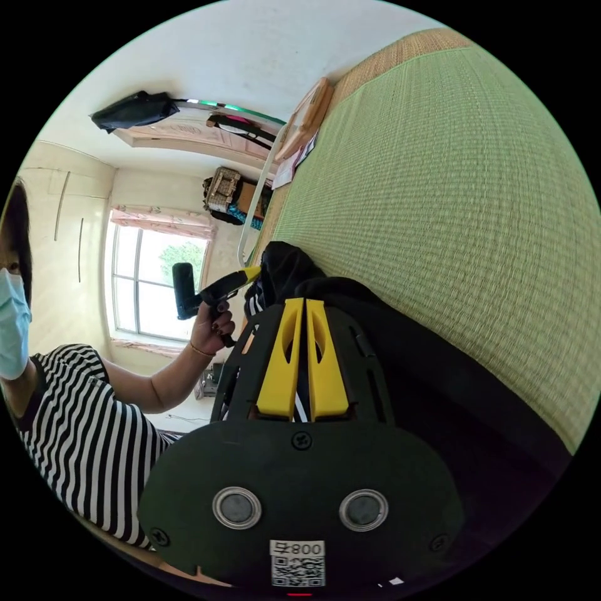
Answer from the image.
From the camera, how far is point (323, 153) in centimeters? Just the number.
46.0
Point (275, 216) is how far from the camera in centimeters? Just the number.
82.2
How far is point (337, 195) from where the picture was taken in centimeters? Just the number.
35.5
